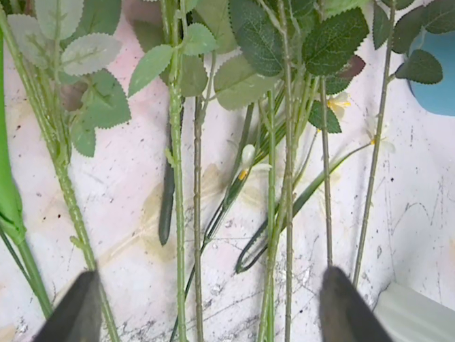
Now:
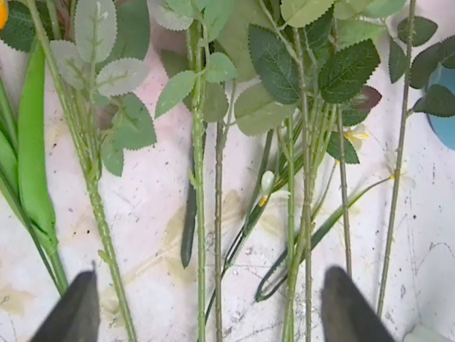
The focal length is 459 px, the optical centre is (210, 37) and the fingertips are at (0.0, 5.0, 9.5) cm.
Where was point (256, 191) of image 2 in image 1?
[236, 164]
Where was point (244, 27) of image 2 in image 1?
out of view
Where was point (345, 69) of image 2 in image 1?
[332, 39]
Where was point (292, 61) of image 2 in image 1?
[276, 31]
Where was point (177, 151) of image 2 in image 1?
[153, 127]
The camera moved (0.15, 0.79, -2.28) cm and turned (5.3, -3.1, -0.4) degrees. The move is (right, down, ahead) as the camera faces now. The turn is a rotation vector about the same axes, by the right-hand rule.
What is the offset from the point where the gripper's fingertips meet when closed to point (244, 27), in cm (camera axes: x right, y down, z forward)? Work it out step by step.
Same point in image 1: out of view, so can't triangulate
Depth ≈ 30.2 cm
Right of the camera = (x - centre x) × depth / focal length = (244 - 210) × 30.2 / 459 = 2.2 cm
Down from the camera = (y - centre y) × depth / focal length = (27 - 37) × 30.2 / 459 = -0.7 cm
From the fingertips = (right, down, depth) - fingertips = (2.2, -0.7, 30.2) - (0.0, 5.0, 9.5) = (2.2, -5.7, 20.7) cm
Between the fingers? no
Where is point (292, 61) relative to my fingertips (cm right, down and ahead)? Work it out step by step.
Same point in image 1: (276, 31)
Lens distortion: small, but non-square pixels can throw off triangulation
Depth ≈ 30.6 cm
Right of the camera = (x - centre x) × depth / focal length = (292 - 210) × 30.6 / 459 = 5.5 cm
Down from the camera = (y - centre y) × depth / focal length = (61 - 37) × 30.6 / 459 = 1.6 cm
From the fingertips = (right, down, depth) - fingertips = (5.5, 1.6, 30.6) - (0.0, 5.0, 9.5) = (5.5, -3.4, 21.1) cm
Between the fingers? no
